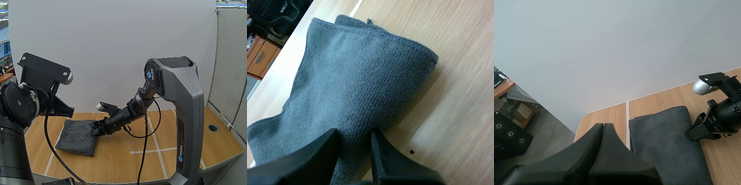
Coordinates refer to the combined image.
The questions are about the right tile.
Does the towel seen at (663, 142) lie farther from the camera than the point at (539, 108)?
Nope.
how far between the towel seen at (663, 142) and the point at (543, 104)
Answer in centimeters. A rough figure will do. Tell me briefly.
The Euclidean distance from the towel seen at (663, 142) to the point at (543, 104) measures 49cm.
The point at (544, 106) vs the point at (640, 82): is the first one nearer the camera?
Nope.
